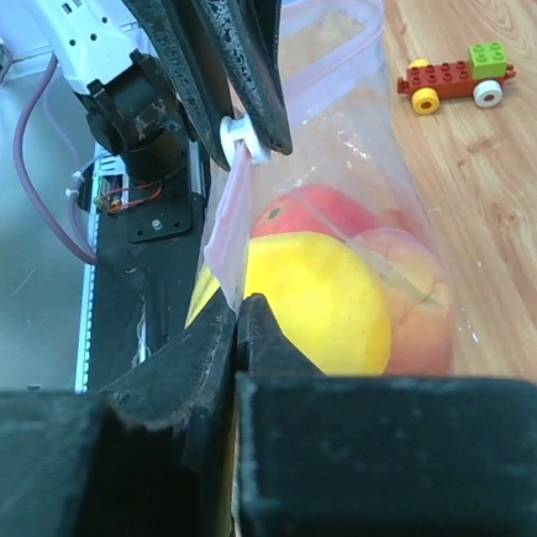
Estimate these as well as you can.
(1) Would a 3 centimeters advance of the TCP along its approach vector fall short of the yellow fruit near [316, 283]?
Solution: no
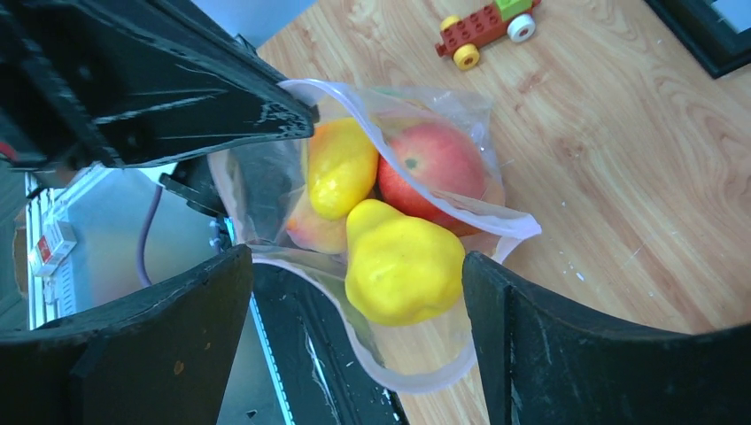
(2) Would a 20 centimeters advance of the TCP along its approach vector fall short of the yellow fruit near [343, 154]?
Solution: no
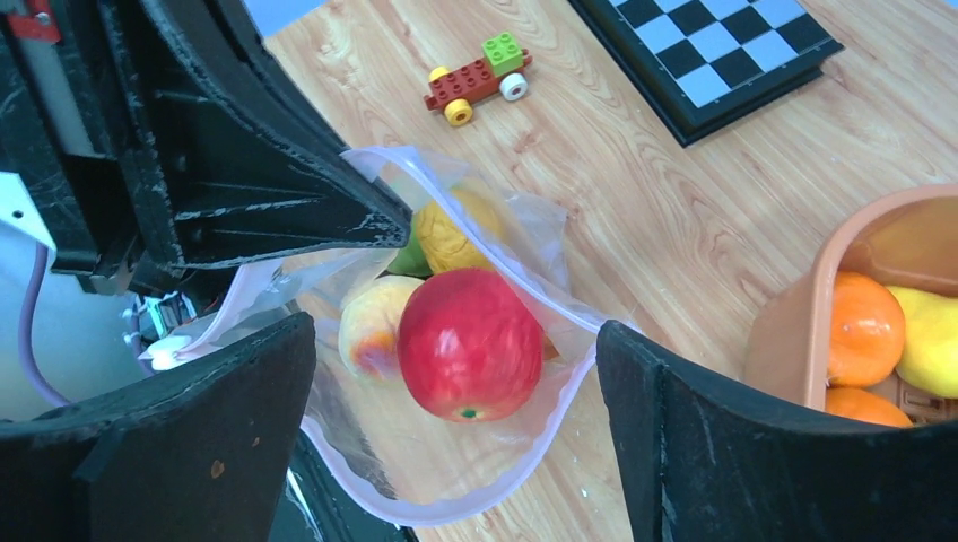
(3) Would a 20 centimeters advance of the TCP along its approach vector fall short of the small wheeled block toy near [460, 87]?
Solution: yes
